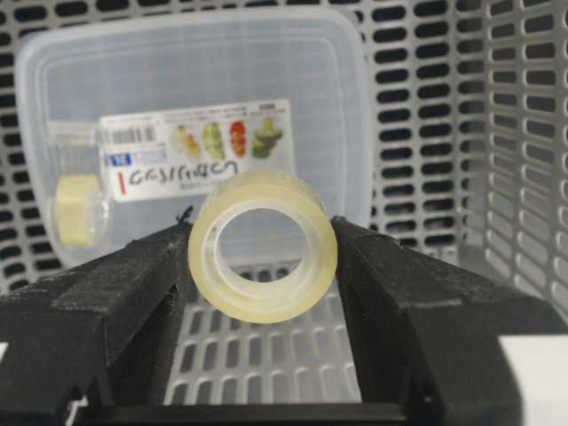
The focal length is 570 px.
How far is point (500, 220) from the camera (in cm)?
40.8
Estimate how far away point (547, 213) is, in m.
0.355
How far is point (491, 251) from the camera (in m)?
0.425
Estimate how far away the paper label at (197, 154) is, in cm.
34.9
